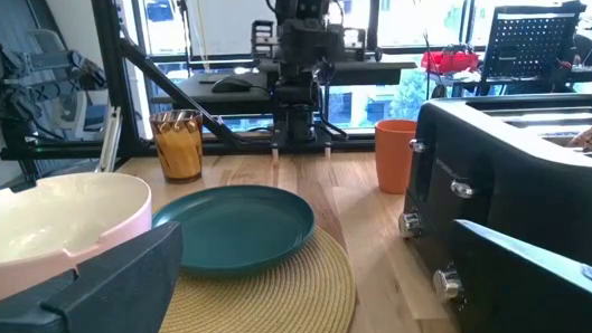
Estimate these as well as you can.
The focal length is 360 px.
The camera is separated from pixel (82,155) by 76.4 cm.
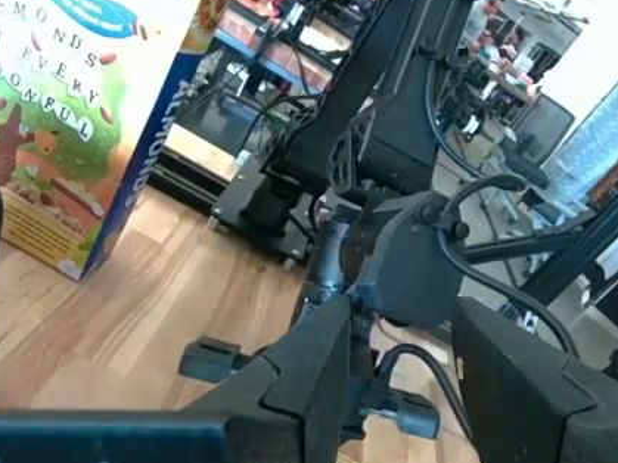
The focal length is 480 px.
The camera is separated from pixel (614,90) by 430.7 cm.
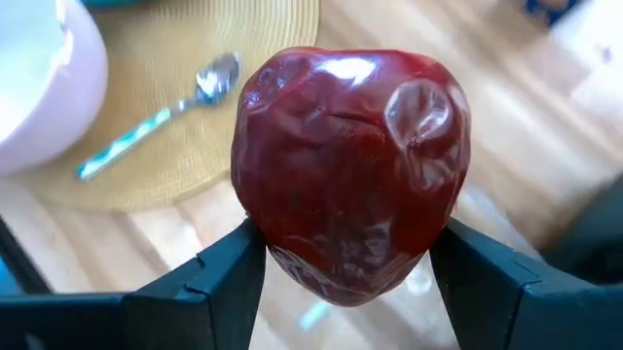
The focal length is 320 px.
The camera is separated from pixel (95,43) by 25.3 cm.
